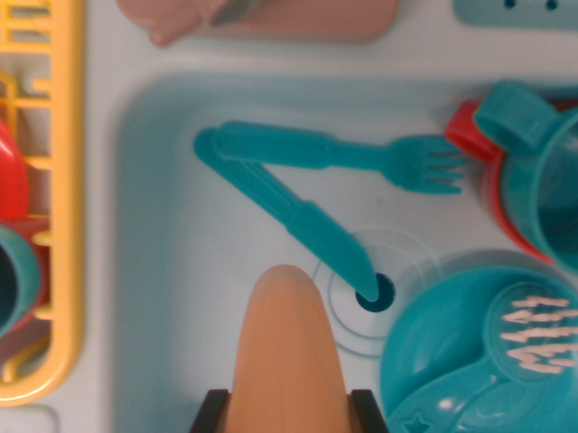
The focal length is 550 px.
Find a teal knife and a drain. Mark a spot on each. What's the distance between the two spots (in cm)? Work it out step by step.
Teal knife: at (289, 212), depth ≈ 24.6 cm
Drain: at (381, 302), depth ≈ 25.2 cm
Difference across the image ≈ 5.9 cm
Depth difference = 25.2 - 24.6 = 0.6 cm
Total distance = sqrt(difference across the image^2 + depth difference^2) = sqrt(5.9^2 + 0.6^2) = 5.9 cm
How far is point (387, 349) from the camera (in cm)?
24.3
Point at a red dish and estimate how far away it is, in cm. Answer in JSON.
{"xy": [474, 149], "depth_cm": 21.8}
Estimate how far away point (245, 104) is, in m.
0.234
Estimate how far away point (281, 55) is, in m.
0.178
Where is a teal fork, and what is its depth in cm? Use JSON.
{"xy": [361, 158], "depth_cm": 24.2}
